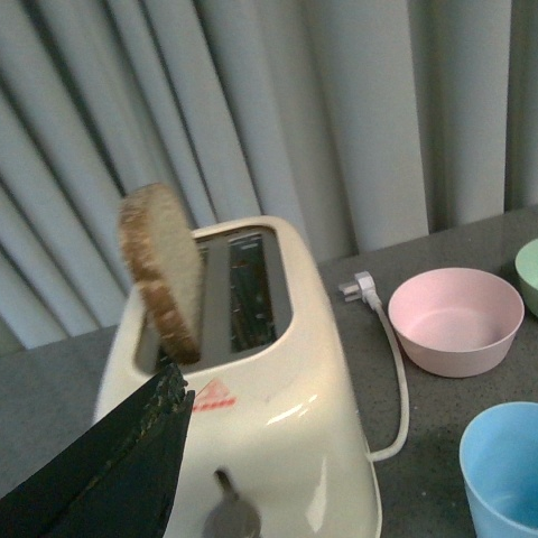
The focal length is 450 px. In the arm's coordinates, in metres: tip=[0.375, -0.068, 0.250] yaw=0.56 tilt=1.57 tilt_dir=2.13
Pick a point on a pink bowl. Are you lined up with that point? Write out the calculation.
Pink bowl: at (454, 316)
Going straight down, the gripper lands: below the picture
Error right in the picture ≈ 0.094 m
Error up in the picture ≈ 0.288 m
Picture right, in the arm's axes = (cos(yaw), sin(yaw)) = (cos(0.56), sin(0.56)) = (0.847, 0.531)
Picture up, in the arm's axes = (-sin(yaw), cos(yaw)) = (-0.531, 0.847)
Move = error right × picture right + error up × picture up = 0.094 × (0.847, 0.531) + 0.288 × (-0.531, 0.847) = (-0.073, 0.294) m
New position = tip + move = (0.375, -0.068) + (-0.073, 0.294) = (0.302, 0.226) m
Length of the move = √((-0.073)² + 0.294²) = 0.303 m
Lined up (within 0.02 m)? 0.303 ≥ 0.02, so no
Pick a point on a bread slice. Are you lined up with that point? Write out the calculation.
Bread slice: at (160, 254)
Going straight down, the gripper lands: below the picture
Error right in the picture ≈ -0.103 m
Error up in the picture ≈ 0.143 m
Picture right, in the arm's axes = (cos(yaw), sin(yaw)) = (cos(0.56), sin(0.56)) = (0.847, 0.531)
Picture up, in the arm's axes = (-sin(yaw), cos(yaw)) = (-0.531, 0.847)
Move = error right × picture right + error up × picture up = -0.103 × (0.847, 0.531) + 0.143 × (-0.531, 0.847) = (-0.163, 0.066) m
New position = tip + move = (0.375, -0.068) + (-0.163, 0.066) = (0.212, -0.002) m
Length of the move = √((-0.163)² + 0.066²) = 0.176 m
Lined up (within 0.02 m)? 0.176 ≥ 0.02, so no
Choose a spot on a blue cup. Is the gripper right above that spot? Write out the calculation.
Blue cup: at (507, 442)
Going straight down, the gripper lands: below the picture
Error right in the picture ≈ 0.080 m
Error up in the picture ≈ 0.108 m
Picture right, in the arm's axes = (cos(yaw), sin(yaw)) = (cos(0.56), sin(0.56)) = (0.847, 0.531)
Picture up, in the arm's axes = (-sin(yaw), cos(yaw)) = (-0.531, 0.847)
Move = error right × picture right + error up × picture up = 0.080 × (0.847, 0.531) + 0.108 × (-0.531, 0.847) = (0.010, 0.134) m
New position = tip + move = (0.375, -0.068) + (0.010, 0.134) = (0.385, 0.066) m
Length of the move = √(0.010² + 0.134²) = 0.134 m
Lined up (within 0.02 m)? 0.134 ≥ 0.02, so no
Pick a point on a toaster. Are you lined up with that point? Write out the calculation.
Toaster: at (275, 425)
Going straight down, the gripper lands: below the picture
Error right in the picture ≈ -0.041 m
Error up in the picture ≈ 0.057 m
Picture right, in the arm's axes = (cos(yaw), sin(yaw)) = (cos(0.56), sin(0.56)) = (0.847, 0.531)
Picture up, in the arm's axes = (-sin(yaw), cos(yaw)) = (-0.531, 0.847)
Move = error right × picture right + error up × picture up = -0.041 × (0.847, 0.531) + 0.057 × (-0.531, 0.847) = (-0.065, 0.027) m
New position = tip + move = (0.375, -0.068) + (-0.065, 0.027) = (0.310, -0.041) m
Length of the move = √((-0.065)² + 0.027²) = 0.070 m
Lined up (within 0.02 m)? 0.070 ≥ 0.02, so no
